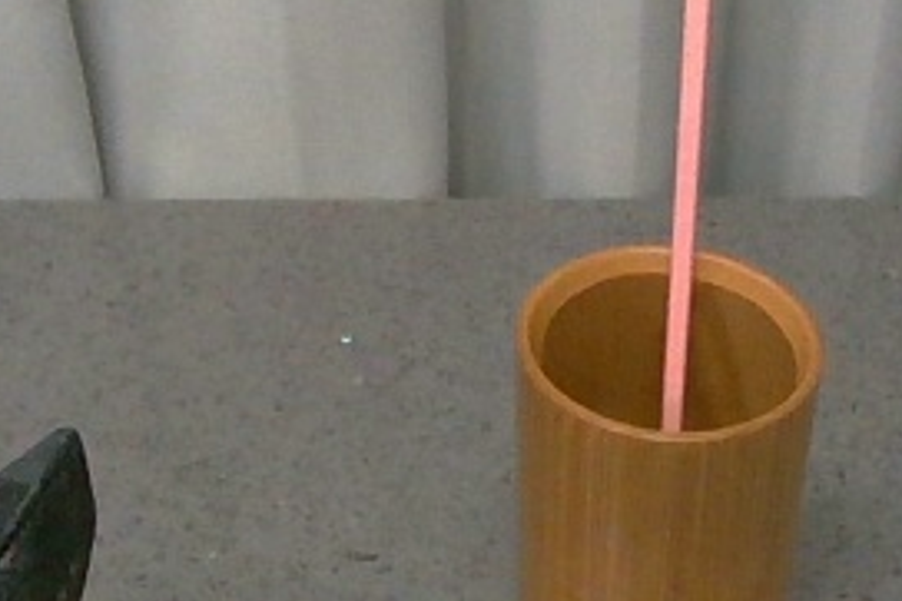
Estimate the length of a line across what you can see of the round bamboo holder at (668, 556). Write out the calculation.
Actual size ≈ 7.6 cm
Edges: (518, 503), (800, 503)
Apparent size = 800 - 518 = 282 px
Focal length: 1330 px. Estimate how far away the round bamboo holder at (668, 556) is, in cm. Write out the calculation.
Depth = focal length * actual size / apparent size = 1330 * 7.6 / 282 = 35.8 cm
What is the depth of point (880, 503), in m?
0.48
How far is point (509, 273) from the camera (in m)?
0.60
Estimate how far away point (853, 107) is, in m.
0.64
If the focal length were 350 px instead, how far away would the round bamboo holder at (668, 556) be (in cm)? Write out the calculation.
Depth = focal length * actual size / apparent size = 350 * 7.6 / 282 = 9.4 cm
